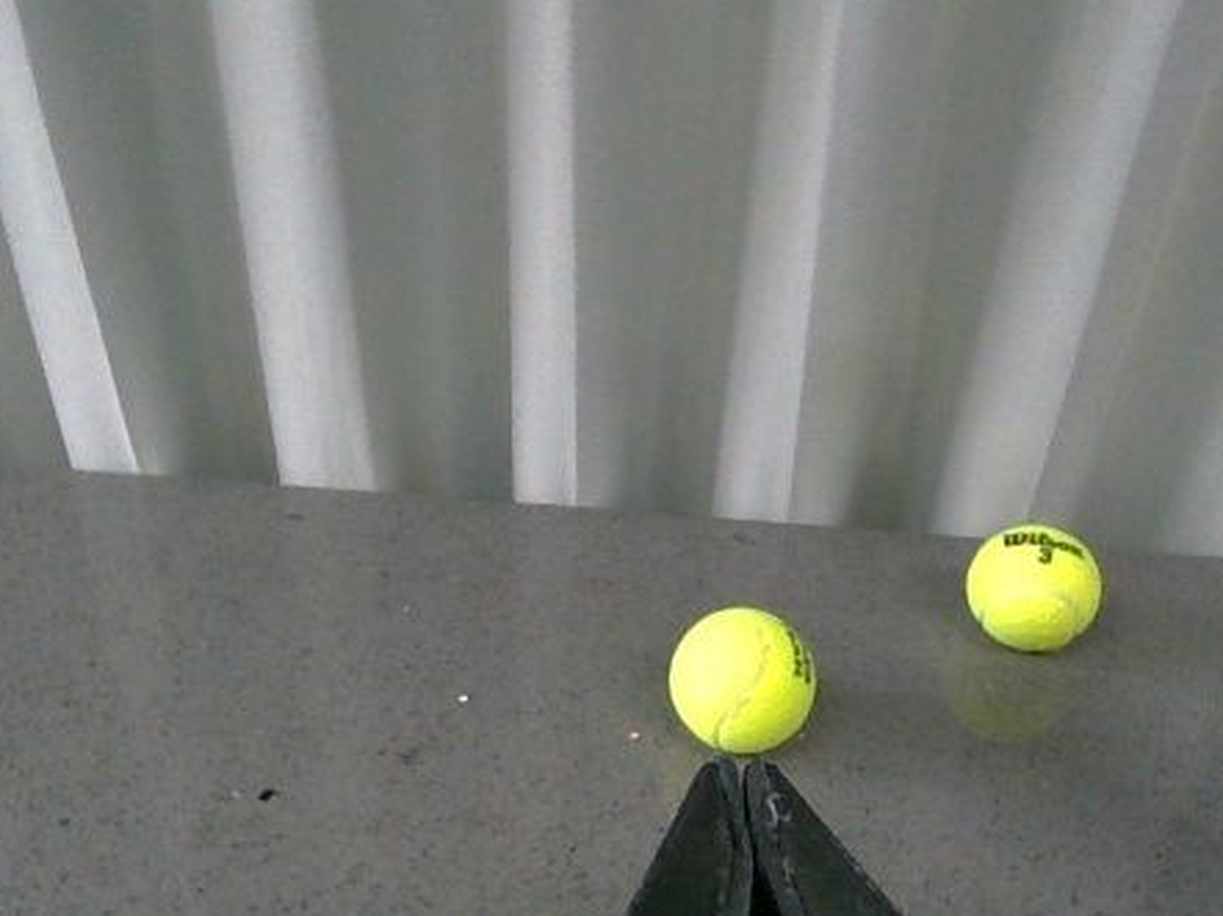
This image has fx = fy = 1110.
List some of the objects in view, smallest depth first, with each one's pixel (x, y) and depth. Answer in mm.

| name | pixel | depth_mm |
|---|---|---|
| yellow tennis ball | [742, 679] | 484 |
| yellow tennis ball | [1033, 588] | 571 |

